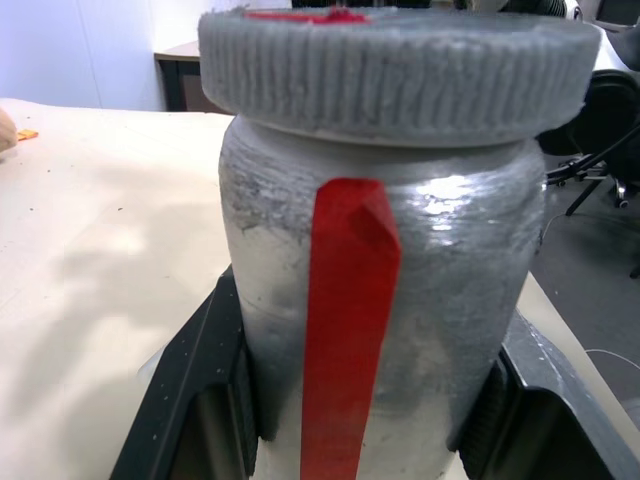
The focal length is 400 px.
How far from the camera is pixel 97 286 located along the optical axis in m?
0.305

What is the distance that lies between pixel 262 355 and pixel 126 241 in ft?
1.121

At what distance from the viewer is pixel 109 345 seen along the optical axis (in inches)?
10.09

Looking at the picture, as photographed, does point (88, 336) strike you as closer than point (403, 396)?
No

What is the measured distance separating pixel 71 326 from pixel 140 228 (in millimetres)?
131

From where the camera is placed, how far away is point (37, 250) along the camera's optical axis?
1.128 feet

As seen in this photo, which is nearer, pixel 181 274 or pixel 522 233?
pixel 522 233

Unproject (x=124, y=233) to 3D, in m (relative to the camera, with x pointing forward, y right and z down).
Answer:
(0.369, -0.184, -0.009)

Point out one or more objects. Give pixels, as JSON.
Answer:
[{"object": "silvery jar", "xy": [380, 331]}, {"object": "ribbed grey lid", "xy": [392, 62]}]

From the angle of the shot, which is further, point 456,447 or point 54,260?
point 54,260

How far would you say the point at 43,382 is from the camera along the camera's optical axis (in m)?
0.231

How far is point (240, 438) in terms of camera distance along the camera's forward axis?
0.062 metres

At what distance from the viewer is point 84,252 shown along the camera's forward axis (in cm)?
34.3

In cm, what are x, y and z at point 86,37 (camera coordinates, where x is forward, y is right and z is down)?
(84.3, -50.5, -44.5)

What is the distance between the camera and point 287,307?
5.5 cm

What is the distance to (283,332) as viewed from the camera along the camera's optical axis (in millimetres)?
57

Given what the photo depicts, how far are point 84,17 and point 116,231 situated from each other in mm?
732
